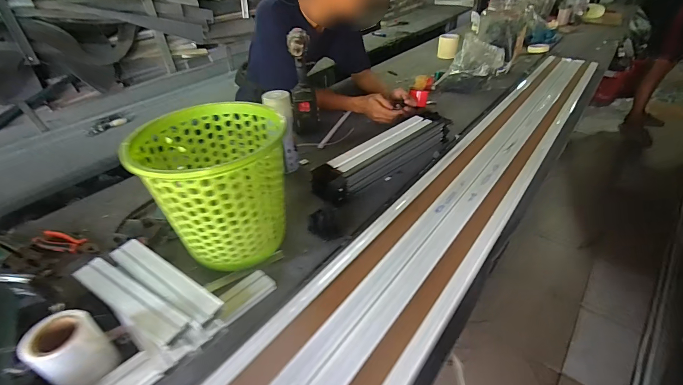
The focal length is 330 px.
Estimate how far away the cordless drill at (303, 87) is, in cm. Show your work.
Endpoints: (296, 27), (308, 133)
Real size ≈ 31.4 cm
Apparent size = √((308 − 296)² + (133 − 27)²) = 107 px
Distance = focal length × real size ÷ apparent size = 330 × 31.4 ÷ 107 = 96.8 cm
